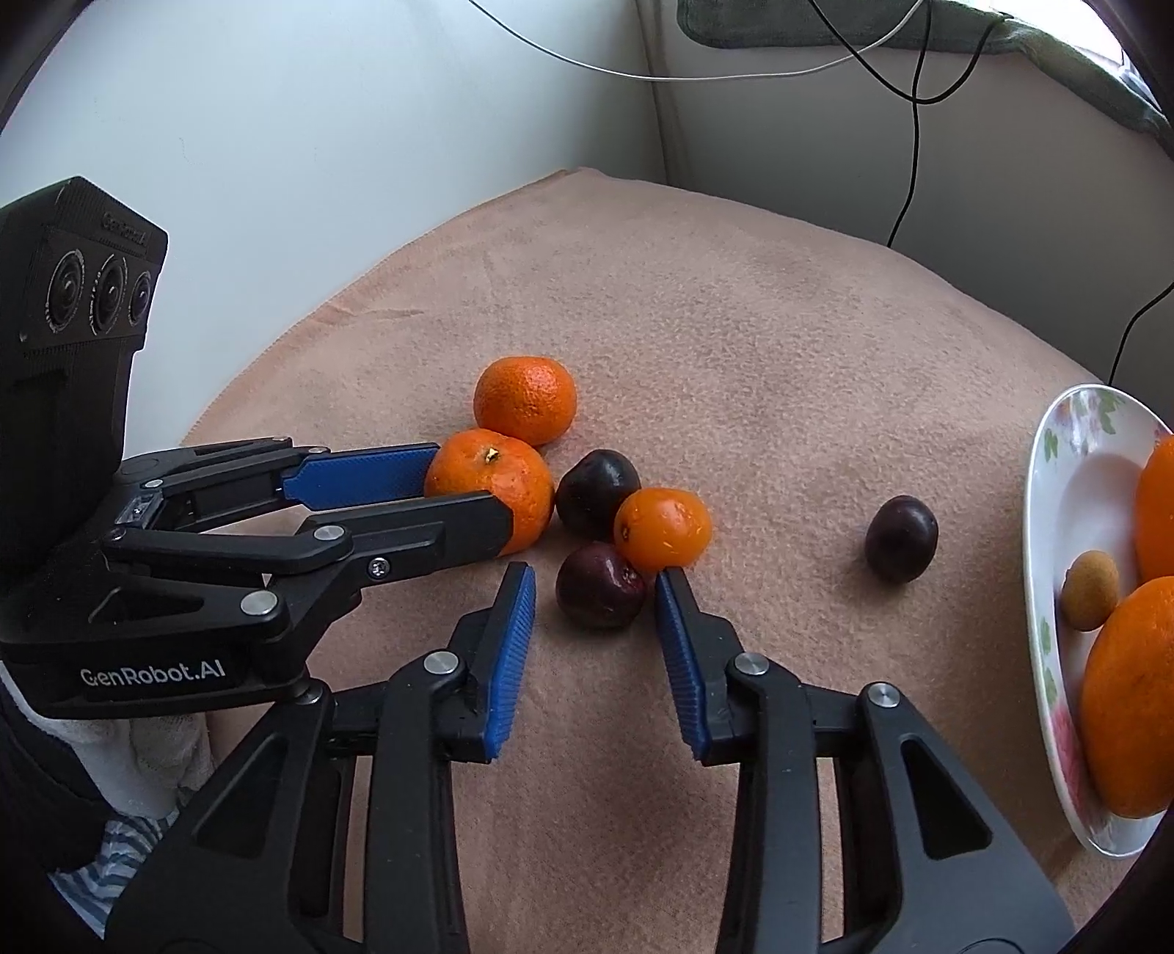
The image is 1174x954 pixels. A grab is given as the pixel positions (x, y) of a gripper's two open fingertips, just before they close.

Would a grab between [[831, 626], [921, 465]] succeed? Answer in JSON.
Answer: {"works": true}

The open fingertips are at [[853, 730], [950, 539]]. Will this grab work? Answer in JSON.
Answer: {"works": false, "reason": "slips"}

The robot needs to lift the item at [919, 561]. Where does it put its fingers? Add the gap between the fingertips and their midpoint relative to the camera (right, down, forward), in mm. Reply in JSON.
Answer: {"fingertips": [[846, 496], [945, 597]], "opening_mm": 46, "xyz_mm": [91, 25, 110]}

